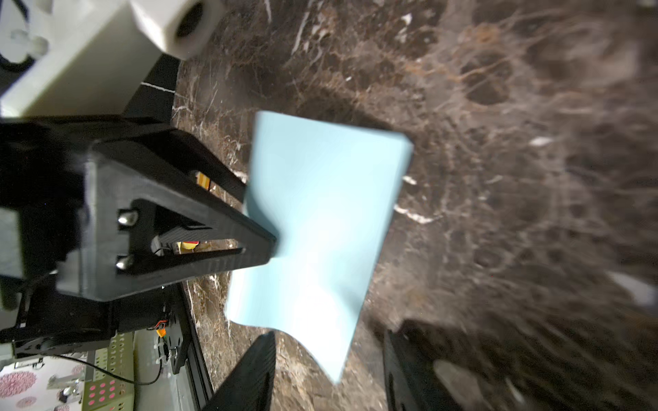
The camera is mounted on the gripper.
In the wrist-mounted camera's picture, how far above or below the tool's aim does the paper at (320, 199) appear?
A correction of 39 millimeters up.
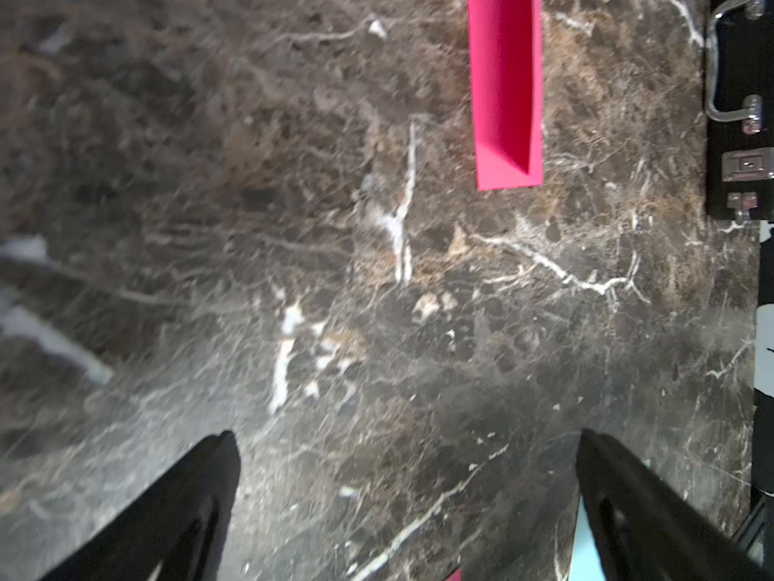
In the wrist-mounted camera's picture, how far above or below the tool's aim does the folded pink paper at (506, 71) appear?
A correction of 72 millimeters up.
